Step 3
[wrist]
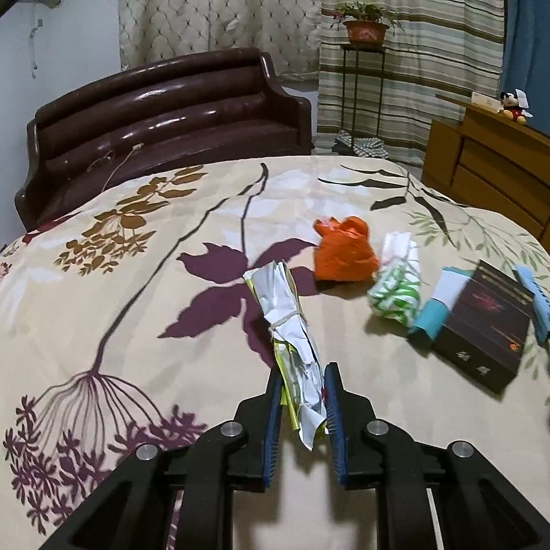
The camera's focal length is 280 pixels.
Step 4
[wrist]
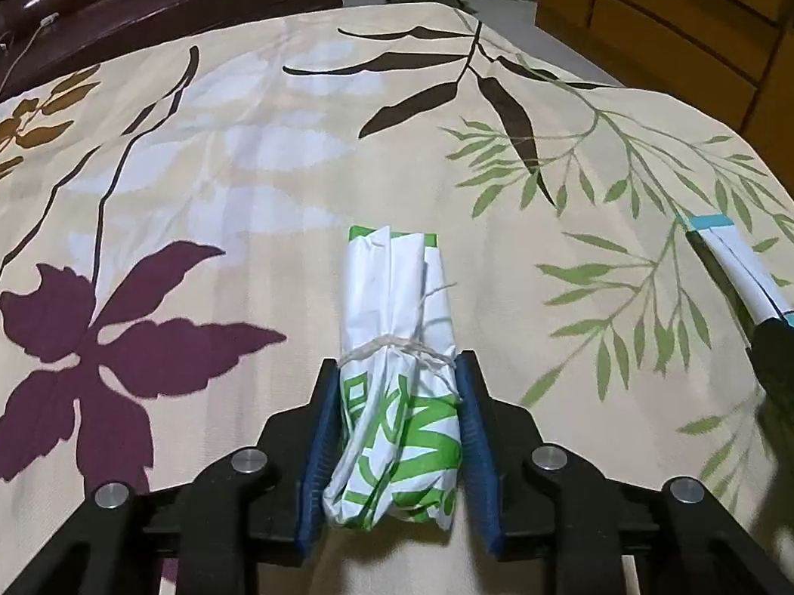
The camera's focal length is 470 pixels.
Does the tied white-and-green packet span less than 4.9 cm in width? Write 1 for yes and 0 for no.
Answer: 1
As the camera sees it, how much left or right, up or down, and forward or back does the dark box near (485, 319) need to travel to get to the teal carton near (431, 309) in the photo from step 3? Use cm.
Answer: Left by 3.3 cm / up by 0.6 cm / forward by 1.3 cm.
